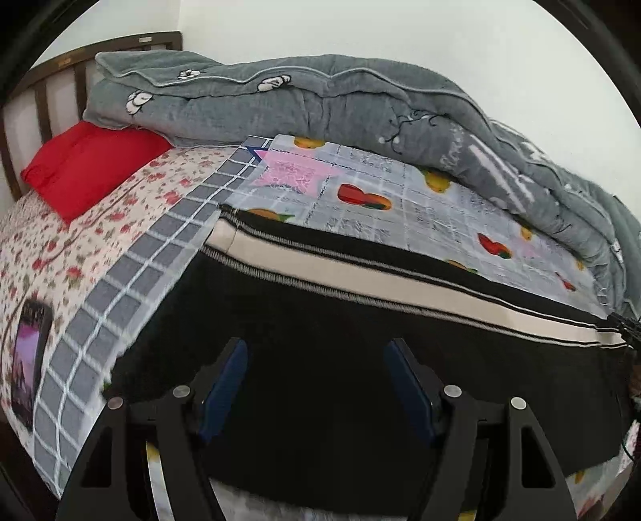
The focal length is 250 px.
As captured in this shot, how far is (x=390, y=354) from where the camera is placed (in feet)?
0.347

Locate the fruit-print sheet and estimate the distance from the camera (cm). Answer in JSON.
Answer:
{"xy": [401, 209], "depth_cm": 34.8}

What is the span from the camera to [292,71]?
0.346 meters

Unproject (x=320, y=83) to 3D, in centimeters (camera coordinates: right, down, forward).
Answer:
(0.7, -37.4, 36.6)

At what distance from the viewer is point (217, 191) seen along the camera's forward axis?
0.989 ft

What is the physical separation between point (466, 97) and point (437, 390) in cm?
50.8

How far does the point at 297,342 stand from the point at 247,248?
0.094 m

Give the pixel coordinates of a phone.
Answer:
[28, 357]

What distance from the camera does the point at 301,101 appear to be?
38.2 cm

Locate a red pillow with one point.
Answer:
[88, 164]

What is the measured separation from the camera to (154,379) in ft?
0.441

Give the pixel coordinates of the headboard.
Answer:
[44,80]

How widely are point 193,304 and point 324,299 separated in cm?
10.6

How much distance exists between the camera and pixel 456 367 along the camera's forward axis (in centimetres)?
16.9

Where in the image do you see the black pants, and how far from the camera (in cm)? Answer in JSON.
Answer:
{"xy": [321, 333], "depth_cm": 18.0}

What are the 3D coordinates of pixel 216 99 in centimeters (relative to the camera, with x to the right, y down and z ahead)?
(-19.4, -34.4, 35.5)

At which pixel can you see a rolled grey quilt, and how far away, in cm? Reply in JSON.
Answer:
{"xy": [321, 108], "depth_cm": 39.6}

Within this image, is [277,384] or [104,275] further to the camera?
[104,275]

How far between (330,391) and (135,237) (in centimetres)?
26.1

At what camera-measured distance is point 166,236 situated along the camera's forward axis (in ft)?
0.766

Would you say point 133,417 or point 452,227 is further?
point 452,227

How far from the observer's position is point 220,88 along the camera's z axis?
0.347m

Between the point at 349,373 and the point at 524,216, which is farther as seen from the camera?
the point at 524,216
